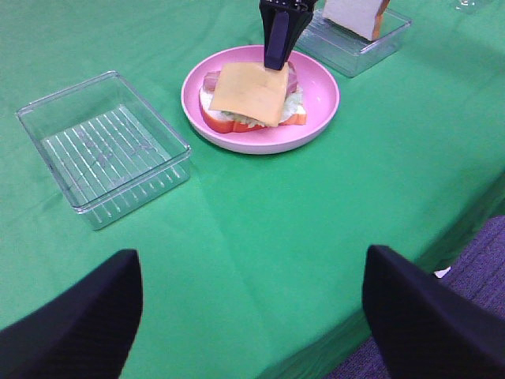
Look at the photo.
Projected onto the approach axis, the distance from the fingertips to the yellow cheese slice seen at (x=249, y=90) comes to 39.5 centimeters.
